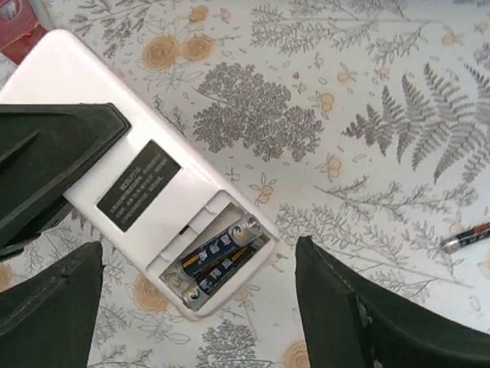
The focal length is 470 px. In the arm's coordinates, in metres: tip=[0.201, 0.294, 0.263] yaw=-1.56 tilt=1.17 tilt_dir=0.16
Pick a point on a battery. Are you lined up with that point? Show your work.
Battery: pixel (245, 230)
Spot straight below the gripper: (235, 267)
Gap right in the picture ≈ 0.006 m
Gap up in the picture ≈ 0.014 m
Picture right, in the arm's axes = (cos(yaw), sin(yaw)) = (cos(-1.56), sin(-1.56)) = (0.011, -1.000)
Picture up, in the arm's axes = (-sin(yaw), cos(yaw)) = (1.000, 0.011)
Move = gap right · picture right + gap up · picture up = 0.006 · (0.011, -1.000) + 0.014 · (1.000, 0.011) = (0.014, -0.006) m
Target = tip + move = (0.201, 0.294) + (0.014, -0.006) = (0.215, 0.288) m
Distance to move = √(0.014² + (-0.006)²) = 0.015 m
Lined up (within 0.02 m)? 0.015 < 0.02, so yes
